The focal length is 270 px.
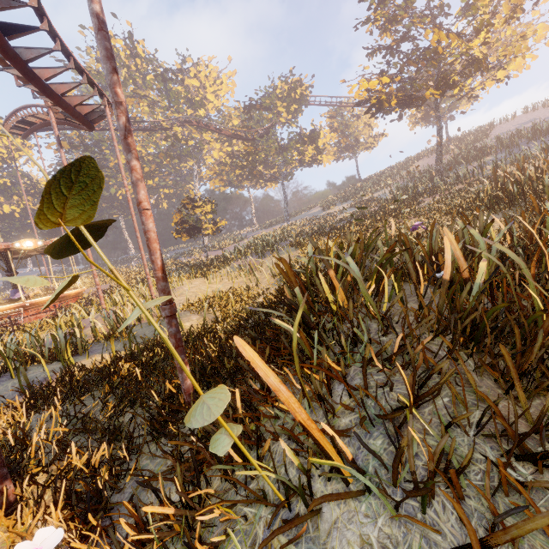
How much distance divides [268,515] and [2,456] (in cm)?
338

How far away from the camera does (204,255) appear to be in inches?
1550

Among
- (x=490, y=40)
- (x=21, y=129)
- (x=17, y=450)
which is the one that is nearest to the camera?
(x=17, y=450)

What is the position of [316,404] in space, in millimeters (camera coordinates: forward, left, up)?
(2135, -324, -1011)

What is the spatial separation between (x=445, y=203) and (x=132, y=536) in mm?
17498

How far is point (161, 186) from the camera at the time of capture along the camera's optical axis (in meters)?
60.2

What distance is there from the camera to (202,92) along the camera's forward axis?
49.2 m

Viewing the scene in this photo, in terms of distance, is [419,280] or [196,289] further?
[196,289]

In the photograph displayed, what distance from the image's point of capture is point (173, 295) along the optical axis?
13.9 metres

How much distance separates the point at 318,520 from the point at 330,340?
66.0 inches

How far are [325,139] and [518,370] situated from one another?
45.2 metres

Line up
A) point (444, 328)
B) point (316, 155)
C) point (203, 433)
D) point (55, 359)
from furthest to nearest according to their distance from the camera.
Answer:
point (316, 155) → point (55, 359) → point (203, 433) → point (444, 328)

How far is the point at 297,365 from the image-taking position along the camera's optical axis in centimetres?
159

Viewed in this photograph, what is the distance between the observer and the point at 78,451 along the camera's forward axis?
3953mm

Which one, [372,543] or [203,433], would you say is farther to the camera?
[203,433]

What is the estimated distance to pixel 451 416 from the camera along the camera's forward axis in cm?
163

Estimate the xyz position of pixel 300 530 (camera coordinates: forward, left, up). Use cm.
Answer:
(143, -14, -134)

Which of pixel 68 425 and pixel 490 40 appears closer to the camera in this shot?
pixel 68 425

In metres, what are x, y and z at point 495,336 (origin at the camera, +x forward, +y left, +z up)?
(2.77, -2.23, -0.63)

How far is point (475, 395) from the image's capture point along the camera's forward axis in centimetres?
179

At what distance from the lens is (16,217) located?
5684 cm

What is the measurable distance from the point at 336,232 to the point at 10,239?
233 feet

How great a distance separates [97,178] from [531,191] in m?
14.1
